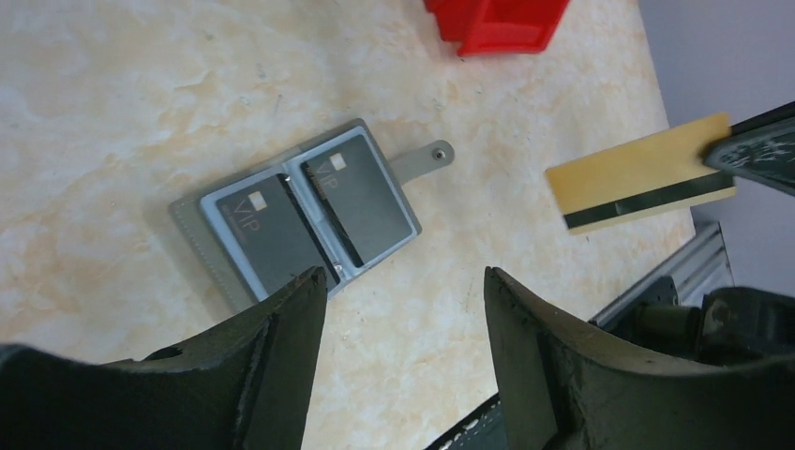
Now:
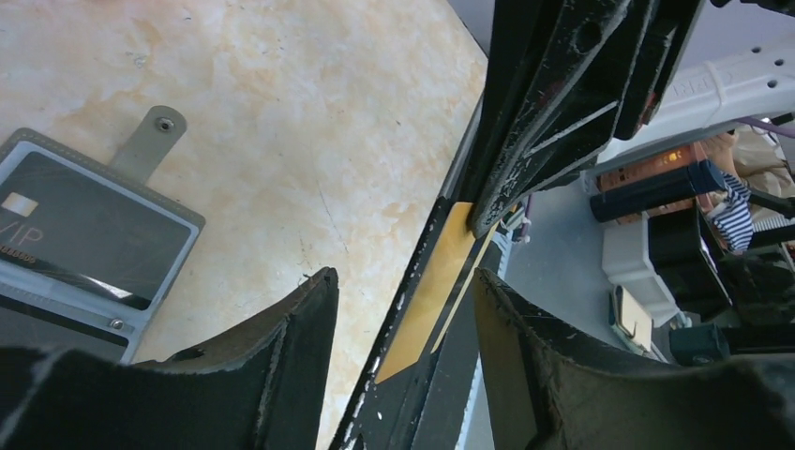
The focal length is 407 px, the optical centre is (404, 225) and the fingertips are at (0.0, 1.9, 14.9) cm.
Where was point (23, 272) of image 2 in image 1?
[315, 202]
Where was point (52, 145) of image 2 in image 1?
[369, 135]
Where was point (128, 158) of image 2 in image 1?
[401, 165]
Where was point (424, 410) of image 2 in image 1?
out of view
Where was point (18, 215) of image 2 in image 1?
[333, 167]
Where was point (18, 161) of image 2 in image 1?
[350, 137]
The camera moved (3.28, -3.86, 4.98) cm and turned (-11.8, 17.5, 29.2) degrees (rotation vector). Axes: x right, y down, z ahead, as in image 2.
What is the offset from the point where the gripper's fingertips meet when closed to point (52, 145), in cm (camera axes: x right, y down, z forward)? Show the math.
In image 1: (369, 135)
Lens distortion: small
Corrected for the turn = (369, 135) rotated by (11.8, -17.5, -29.2) degrees = (163, 100)
Disparity in x = 163 - 52 = 111 px
Pixels from centre = 163 - 404 = -241 px
Depth = (focal length · move right - pixels from centre · move ahead) / disparity = (407 · 3.28 - (-241) · 4.98) / 111 = (1334.96 - (-1200.18)) / 111 = 2535.14 / 111 = 22.8 cm
Right of the camera ≈ -20.0 cm
Down from the camera ≈ -4.5 cm
From the fingertips = (right, down, depth) - fingertips = (-20.0, -4.5, 22.8) - (0.0, 1.9, 14.9) = (-20.0, -6.4, 7.9) cm
Between the fingers? no
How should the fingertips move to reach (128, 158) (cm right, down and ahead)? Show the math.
In image 1: (401, 165)
Lens distortion: small
Corrected for the turn = (401, 165) rotated by (11.8, -17.5, -29.2) degrees = (218, 116)
Disparity in x = 218 - 128 = 90 px
Pixels from centre = 218 - 404 = -186 px
Depth = (focal length · move right - pixels from centre · move ahead) / disparity = (407 · 3.28 - (-186) · 4.98) / 90 = (1334.96 - (-926.28)) / 90 = 2261.24 / 90 = 25.1 cm
Right of the camera ≈ -17.2 cm
Down from the camera ≈ -4.1 cm
From the fingertips = (right, down, depth) - fingertips = (-17.2, -4.1, 25.1) - (0.0, 1.9, 14.9) = (-17.2, -6.0, 10.2) cm
Between the fingers? no
